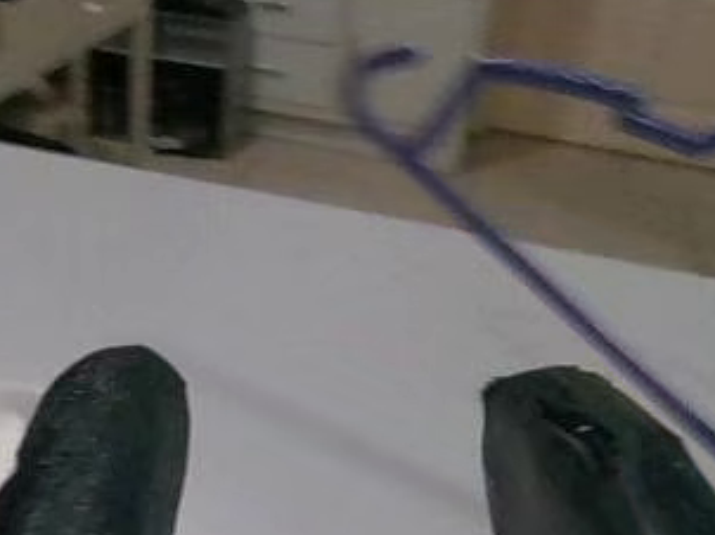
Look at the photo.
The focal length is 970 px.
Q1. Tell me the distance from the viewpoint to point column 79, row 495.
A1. 0.068 meters.

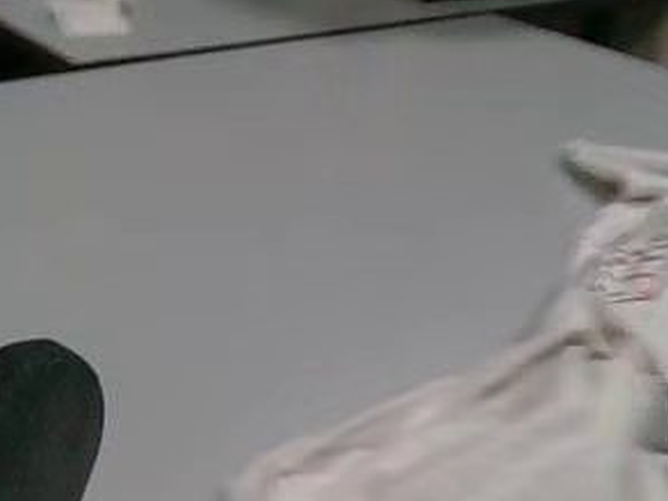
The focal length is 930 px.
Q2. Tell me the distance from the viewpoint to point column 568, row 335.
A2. 0.294 meters.

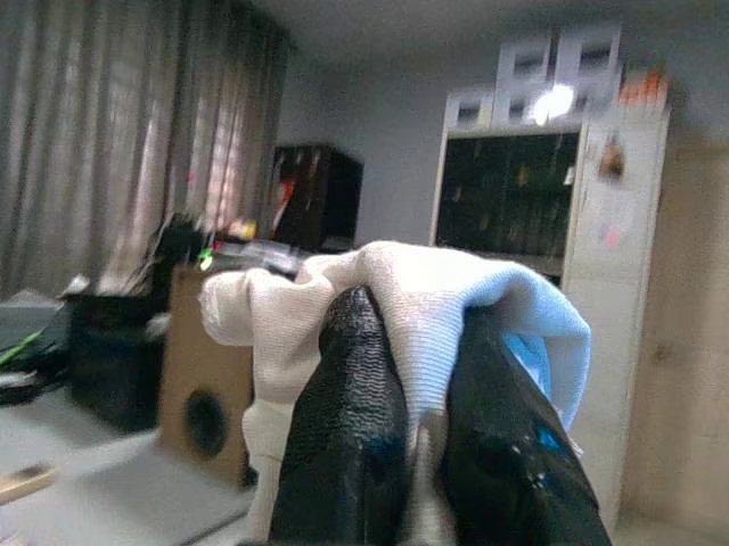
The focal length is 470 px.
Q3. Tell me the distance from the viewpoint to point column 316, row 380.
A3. 0.065 meters.

